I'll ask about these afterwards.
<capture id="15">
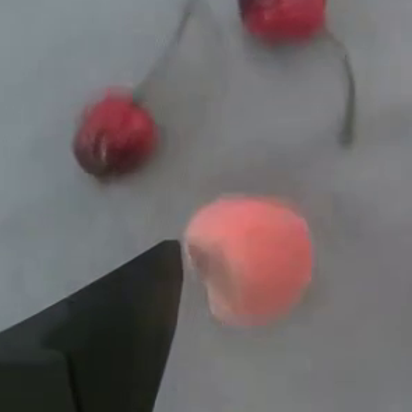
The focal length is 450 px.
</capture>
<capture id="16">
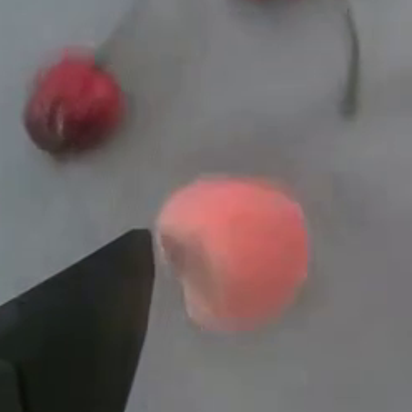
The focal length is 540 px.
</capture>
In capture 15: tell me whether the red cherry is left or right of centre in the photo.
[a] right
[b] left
[b] left
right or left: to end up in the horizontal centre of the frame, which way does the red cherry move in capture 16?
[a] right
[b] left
[a] right
